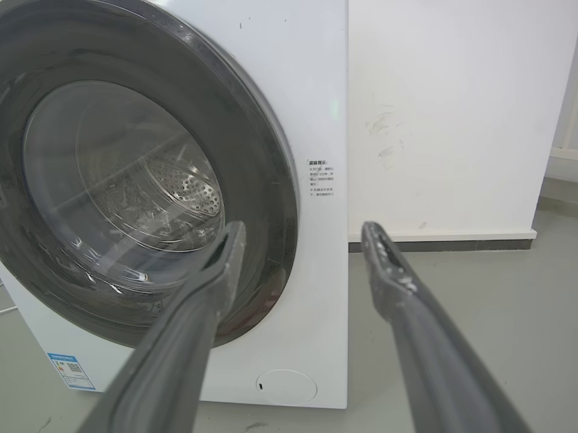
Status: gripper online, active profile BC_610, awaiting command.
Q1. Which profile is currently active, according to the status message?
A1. The active profile is BC_610.

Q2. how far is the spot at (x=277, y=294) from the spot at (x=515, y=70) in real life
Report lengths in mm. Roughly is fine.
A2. 881 mm

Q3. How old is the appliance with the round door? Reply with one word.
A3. Unknown

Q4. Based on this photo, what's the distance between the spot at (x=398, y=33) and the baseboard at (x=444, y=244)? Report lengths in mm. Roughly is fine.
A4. 692 mm

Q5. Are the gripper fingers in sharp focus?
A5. No, they're blurry.

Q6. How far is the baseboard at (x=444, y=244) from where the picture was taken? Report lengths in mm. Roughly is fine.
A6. 1028 mm

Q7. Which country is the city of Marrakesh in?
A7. Marrakesh is in Morocco.

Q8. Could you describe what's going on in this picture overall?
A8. A white front-loading washing machine with a dark-rimmed round door stands on a grey floor. Two grey gripper fingers reach in from the bottom of the view, and a scuffed white wall is behind on the right.

